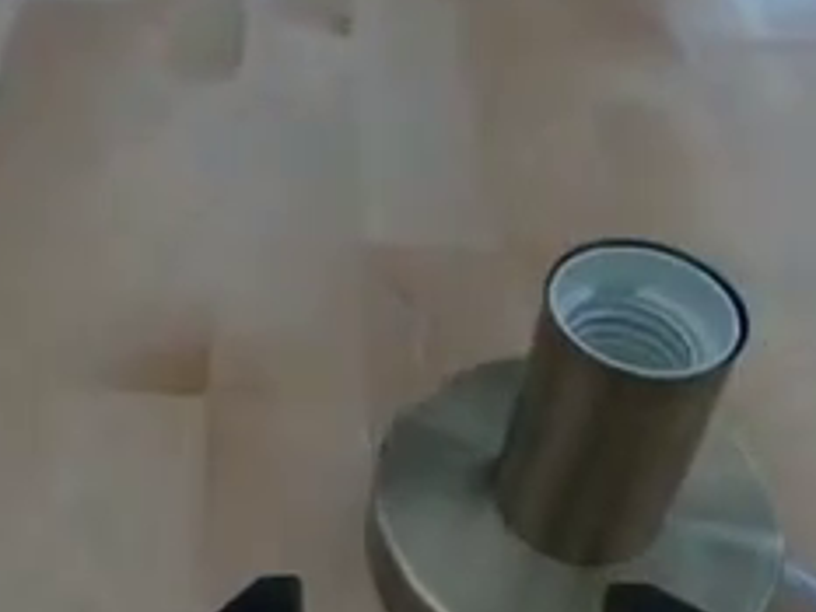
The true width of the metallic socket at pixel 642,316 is four centimetres.
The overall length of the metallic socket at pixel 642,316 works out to seven centimetres.
